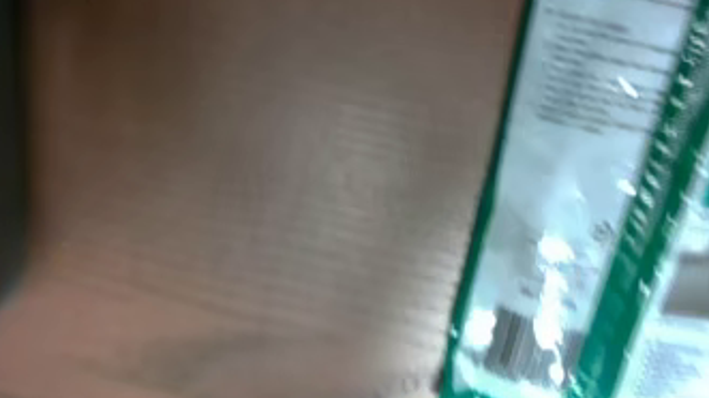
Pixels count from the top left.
Question: How far into the scene is the surface at column 281, row 118, counting from the camera, in centimetres? A rough figure will do.
Answer: Around 28 cm.

Question: How far does the surface at column 538, row 343 lie from the point of view of this shot, in centimetres? A rough figure will do.
Answer: Around 27 cm.

Question: which of the surface at column 427, row 150 and the surface at column 639, row 56 does the camera see from farther away
Answer: The surface at column 427, row 150.

Question: How far is the surface at column 320, row 212 from where the picture was taken, in centimetres? A rough figure will do.
Answer: Around 29 cm.

Question: Find the depth of the surface at column 677, row 48. Answer in centimetres. A rough figure will do.
Answer: Around 22 cm.

Question: Please give distance of the surface at column 281, row 118 from the surface at column 639, row 56. Answer in centimetres. A rough figure will do.
Answer: Around 13 cm.

